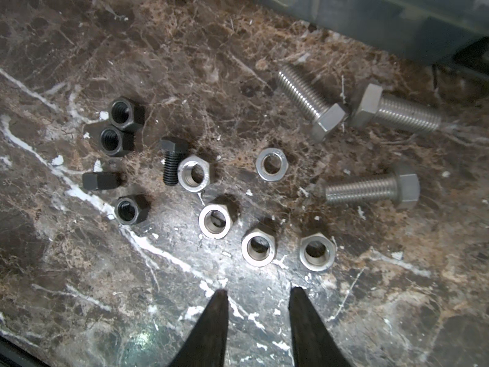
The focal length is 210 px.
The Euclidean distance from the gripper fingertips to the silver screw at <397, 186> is 9.7 centimetres.
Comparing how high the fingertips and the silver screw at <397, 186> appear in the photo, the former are lower.
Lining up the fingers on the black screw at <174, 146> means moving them 5.8 centimetres to the left and 4.6 centimetres up.
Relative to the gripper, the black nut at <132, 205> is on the left.
